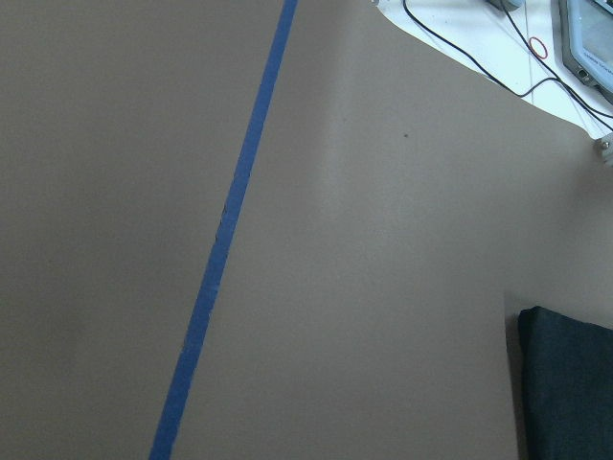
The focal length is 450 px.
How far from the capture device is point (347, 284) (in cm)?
29.4

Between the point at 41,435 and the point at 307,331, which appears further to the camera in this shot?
the point at 307,331

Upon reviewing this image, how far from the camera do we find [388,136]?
0.357 m

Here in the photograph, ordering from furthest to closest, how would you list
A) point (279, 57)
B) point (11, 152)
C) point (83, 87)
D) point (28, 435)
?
point (279, 57)
point (83, 87)
point (11, 152)
point (28, 435)

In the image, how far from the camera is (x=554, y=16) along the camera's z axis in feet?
2.592

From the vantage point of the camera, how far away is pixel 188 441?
22.3 centimetres

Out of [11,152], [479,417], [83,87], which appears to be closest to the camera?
[11,152]

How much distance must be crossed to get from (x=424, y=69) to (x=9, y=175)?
0.337 meters

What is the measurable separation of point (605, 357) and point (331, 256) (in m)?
0.264

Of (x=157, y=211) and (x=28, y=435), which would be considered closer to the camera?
(x=28, y=435)

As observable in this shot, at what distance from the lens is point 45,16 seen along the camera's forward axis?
26.6cm

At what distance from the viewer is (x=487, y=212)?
37.7 centimetres

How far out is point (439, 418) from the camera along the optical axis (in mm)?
289

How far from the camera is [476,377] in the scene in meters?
0.314

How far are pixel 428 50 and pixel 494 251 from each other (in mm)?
198

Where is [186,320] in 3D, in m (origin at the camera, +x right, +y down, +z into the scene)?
(-0.066, 0.048, 0.242)

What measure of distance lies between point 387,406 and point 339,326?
0.188 feet

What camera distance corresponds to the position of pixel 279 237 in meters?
0.283

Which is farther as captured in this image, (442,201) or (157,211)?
(442,201)

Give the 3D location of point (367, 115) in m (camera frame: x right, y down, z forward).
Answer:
(0.048, -0.093, 0.354)

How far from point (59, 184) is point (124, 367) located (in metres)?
0.103

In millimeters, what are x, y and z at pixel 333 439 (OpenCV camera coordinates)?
(15, 118, 255)

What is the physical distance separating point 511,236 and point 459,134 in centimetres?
10.0
